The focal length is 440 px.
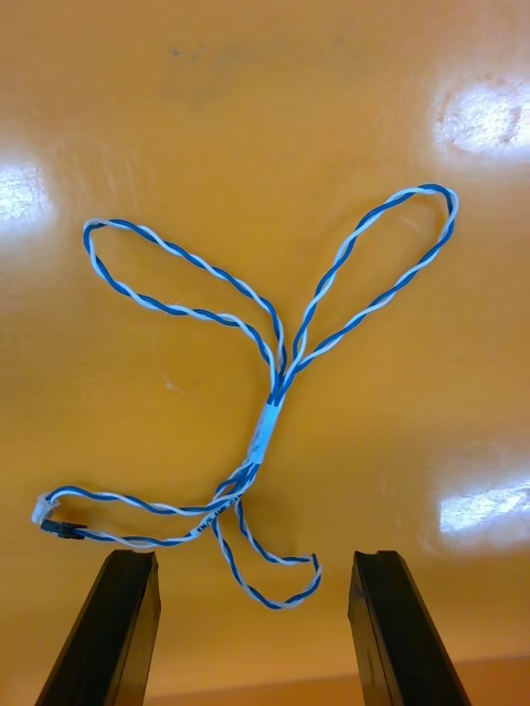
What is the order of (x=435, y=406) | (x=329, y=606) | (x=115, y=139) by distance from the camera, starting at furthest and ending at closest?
1. (x=329, y=606)
2. (x=435, y=406)
3. (x=115, y=139)

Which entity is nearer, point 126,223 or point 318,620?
point 126,223

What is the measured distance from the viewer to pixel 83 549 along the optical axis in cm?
14.4

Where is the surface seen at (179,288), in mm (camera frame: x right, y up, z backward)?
(-21, 18, -120)

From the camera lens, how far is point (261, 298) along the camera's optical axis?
121 millimetres

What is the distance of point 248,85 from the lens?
0.107 meters

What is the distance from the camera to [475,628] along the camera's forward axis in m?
0.156

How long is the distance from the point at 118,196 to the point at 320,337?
0.066 metres

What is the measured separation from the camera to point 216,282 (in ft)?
0.394

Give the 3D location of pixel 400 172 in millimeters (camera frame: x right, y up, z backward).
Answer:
(38, 47, -113)

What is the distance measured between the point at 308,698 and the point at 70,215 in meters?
0.182

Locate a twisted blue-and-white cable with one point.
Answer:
[272, 407]

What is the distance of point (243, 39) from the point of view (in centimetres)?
10.4

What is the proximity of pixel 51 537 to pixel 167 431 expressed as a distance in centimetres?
5.6

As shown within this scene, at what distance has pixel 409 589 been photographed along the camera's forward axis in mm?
87

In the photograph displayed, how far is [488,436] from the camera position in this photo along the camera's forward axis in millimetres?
134

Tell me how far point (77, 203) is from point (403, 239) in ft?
0.286
